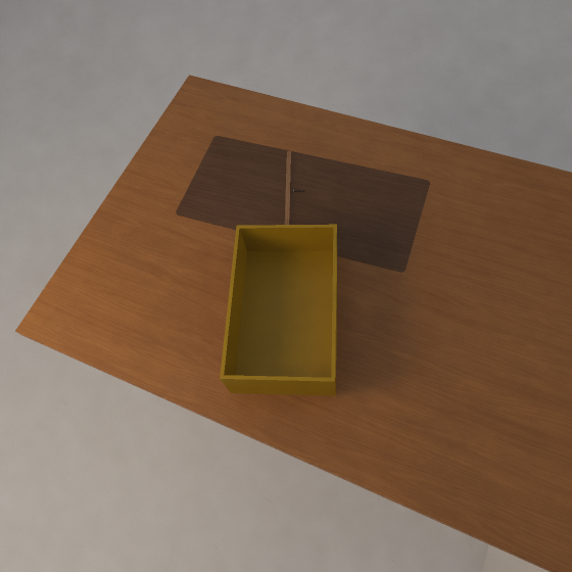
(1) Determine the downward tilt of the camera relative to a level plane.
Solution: Approx. 63°.
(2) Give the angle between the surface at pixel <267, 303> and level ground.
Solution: Approx. 0°.
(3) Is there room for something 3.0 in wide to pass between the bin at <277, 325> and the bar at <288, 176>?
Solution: No.
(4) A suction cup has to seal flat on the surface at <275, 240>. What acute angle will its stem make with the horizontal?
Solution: Approx. 0°.
